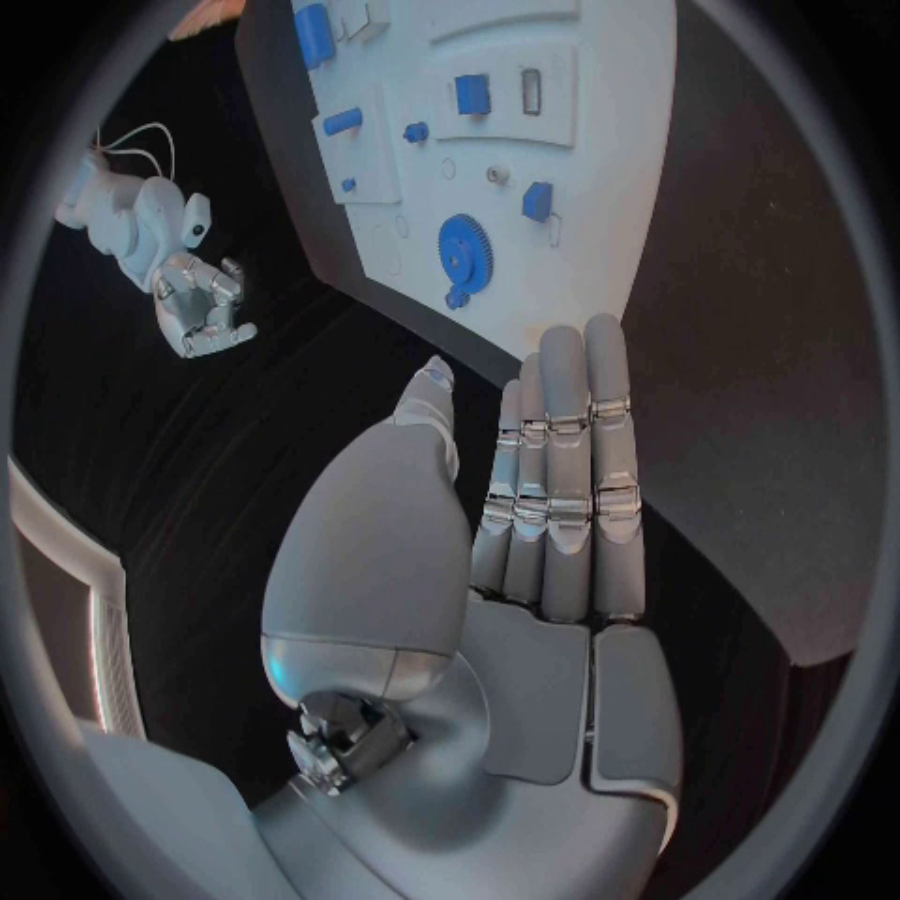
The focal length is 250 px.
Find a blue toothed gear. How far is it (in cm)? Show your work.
Location: (464, 248)
Edges: (459, 214), (472, 293)
Span in pixels = √((472 - 459)² + (293 - 214)²) = 80 px
Real span ≈ 6.1 cm
Depth = focal length · real span / span in pixels = 250 · 6.1 / 80 = 19.1 cm
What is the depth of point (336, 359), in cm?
86.6
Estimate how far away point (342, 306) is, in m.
1.031
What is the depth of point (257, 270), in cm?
76.2
